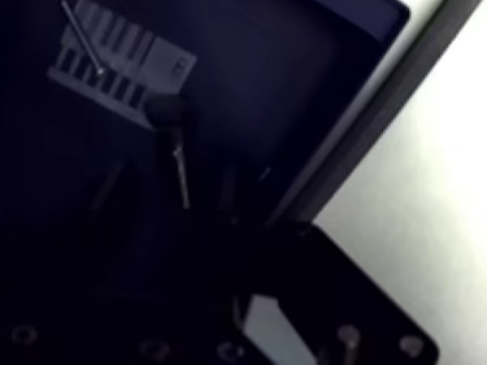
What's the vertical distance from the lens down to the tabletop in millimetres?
175 millimetres
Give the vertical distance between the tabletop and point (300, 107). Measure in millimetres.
0 millimetres
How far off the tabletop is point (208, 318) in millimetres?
108 millimetres
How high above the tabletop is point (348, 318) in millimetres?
105 millimetres
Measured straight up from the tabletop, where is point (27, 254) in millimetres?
88 millimetres
